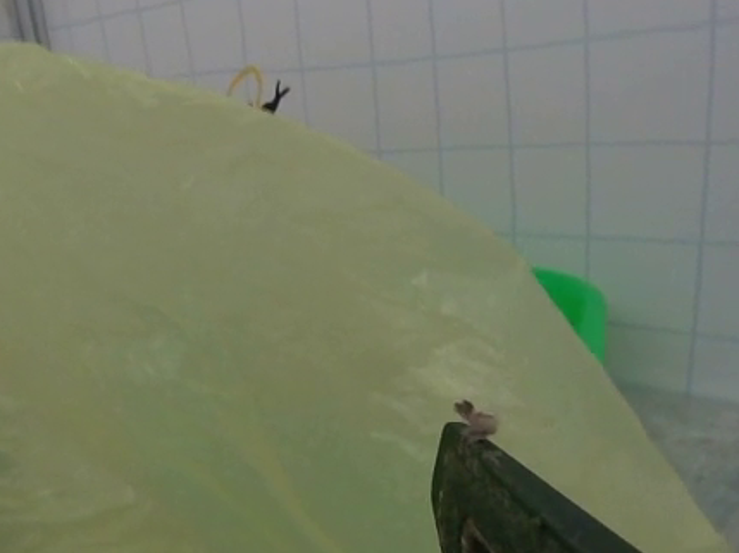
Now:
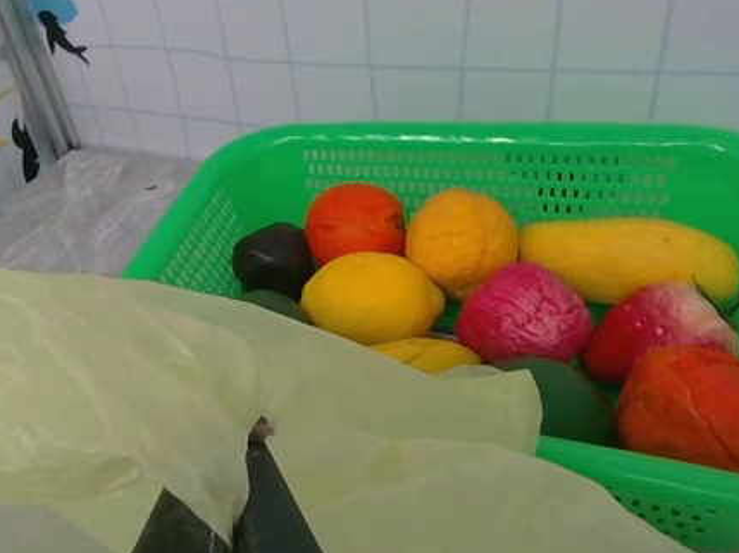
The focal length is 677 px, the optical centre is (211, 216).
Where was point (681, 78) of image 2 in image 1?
[529, 239]
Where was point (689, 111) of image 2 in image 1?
[540, 265]
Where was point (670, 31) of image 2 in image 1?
[516, 203]
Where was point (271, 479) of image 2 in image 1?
on the gripper
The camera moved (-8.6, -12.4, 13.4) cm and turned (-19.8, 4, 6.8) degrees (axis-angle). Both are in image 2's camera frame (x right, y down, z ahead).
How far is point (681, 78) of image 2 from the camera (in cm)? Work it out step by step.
Match in image 1: (529, 239)
Lens distortion: small
Without the rotation = (529, 239) rotated by (19.8, -4, -6.8) degrees = (476, -36)
Disparity in x = 476 − 681 = -205 px
Pixels from centre = 476 − 211 = 265 px
Depth = (focal length × move right − pixels from centre × move ahead) / disparity = (677 × (-8.6) − 265 × 13.4) / (-205) = (-5822.2 − 3551) / (-205) = -9373.2 / (-205) = 45.7 cm
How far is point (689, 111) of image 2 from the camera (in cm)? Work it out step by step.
Match in image 1: (540, 265)
Lens distortion: too large to triangulate
Depth by eye ≈ 45.7 cm
